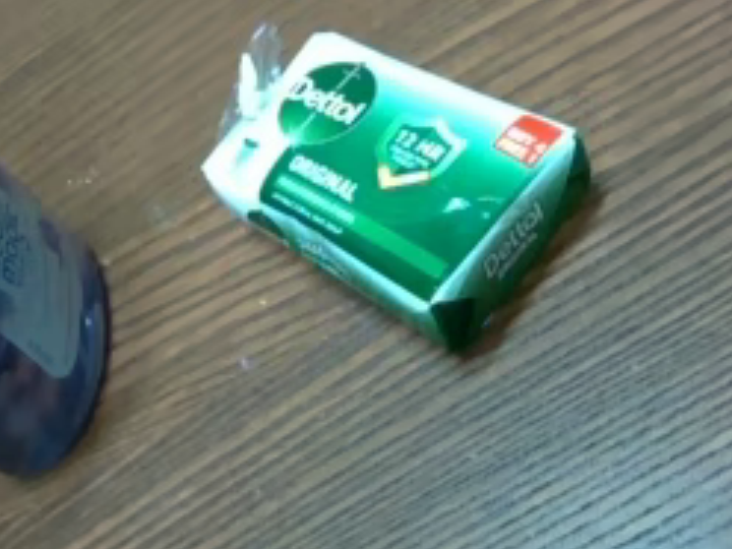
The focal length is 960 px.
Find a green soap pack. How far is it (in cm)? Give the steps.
Location: (414, 181)
Opposite edges: (324, 269), (444, 79)
Size in the image = sqrt((444 - 324)^2 + (269 - 79)^2) = 225 px
True size: about 5.5 cm
Depth = focal length * true size / size in the image = 960 * 5.5 / 225 = 23.5 cm
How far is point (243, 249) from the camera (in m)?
0.275
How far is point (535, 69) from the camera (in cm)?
26.1
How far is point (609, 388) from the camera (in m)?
0.208
